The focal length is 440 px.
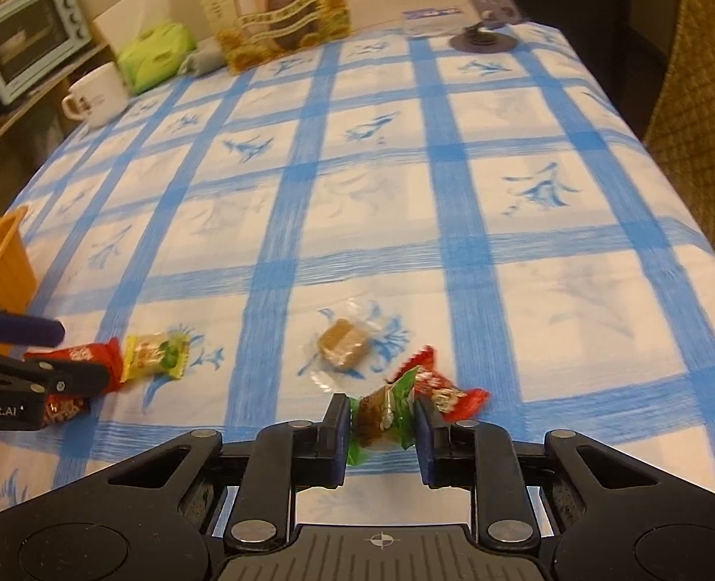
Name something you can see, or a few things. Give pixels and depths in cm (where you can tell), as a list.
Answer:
- phone stand [482,36]
- green-wrapped brown candy [380,412]: 12.9 cm
- clear-wrapped brown candy [344,346]
- small red candy [443,392]
- toaster oven [28,44]

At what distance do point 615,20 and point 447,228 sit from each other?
0.883m

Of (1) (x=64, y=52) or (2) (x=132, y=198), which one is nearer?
(2) (x=132, y=198)

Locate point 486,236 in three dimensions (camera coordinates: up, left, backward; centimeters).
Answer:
(3.2, -7.7, -25.3)

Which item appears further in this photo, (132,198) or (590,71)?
(590,71)

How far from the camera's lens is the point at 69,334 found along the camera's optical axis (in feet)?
0.911

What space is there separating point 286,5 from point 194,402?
0.524 meters

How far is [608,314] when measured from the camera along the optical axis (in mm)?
201

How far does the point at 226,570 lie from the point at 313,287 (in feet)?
0.689

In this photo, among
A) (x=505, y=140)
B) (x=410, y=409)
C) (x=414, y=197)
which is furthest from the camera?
(x=505, y=140)

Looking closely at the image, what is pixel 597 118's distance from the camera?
1.038ft

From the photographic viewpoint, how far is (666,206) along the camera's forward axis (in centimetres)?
23.9

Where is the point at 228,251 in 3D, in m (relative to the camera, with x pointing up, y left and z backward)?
(0.027, 0.089, -0.293)

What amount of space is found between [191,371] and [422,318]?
5.19 inches

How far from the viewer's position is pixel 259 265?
27.7 centimetres

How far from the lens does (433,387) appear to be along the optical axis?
181 mm

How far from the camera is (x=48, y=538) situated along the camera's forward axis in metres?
0.046

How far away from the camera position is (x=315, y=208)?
0.302 metres
